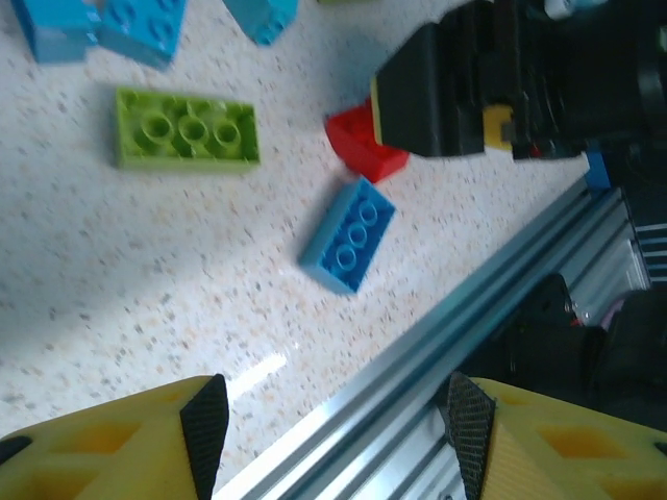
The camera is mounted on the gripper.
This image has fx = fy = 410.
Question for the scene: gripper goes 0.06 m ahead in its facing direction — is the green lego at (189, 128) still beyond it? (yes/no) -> Yes
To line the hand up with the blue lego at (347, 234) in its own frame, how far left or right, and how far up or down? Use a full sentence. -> It's 0.004 m to the right and 0.025 m down in the gripper's frame.
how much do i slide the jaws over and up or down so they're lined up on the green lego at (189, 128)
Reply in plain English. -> Needs 0.071 m to the left and 0.037 m up to point at the green lego at (189, 128).
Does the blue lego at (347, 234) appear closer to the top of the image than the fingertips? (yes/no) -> Yes.
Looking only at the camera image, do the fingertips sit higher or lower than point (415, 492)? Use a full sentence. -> The fingertips are higher in the camera image.
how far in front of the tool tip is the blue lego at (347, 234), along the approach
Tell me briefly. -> Roughly 0.143 m.
